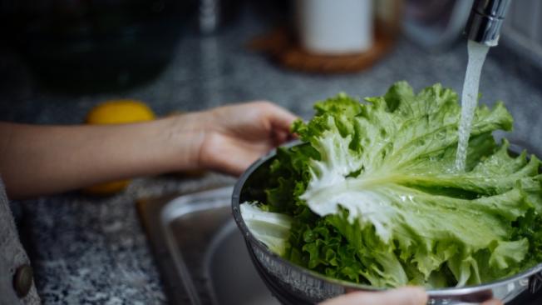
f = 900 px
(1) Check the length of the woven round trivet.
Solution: about 0.19 m
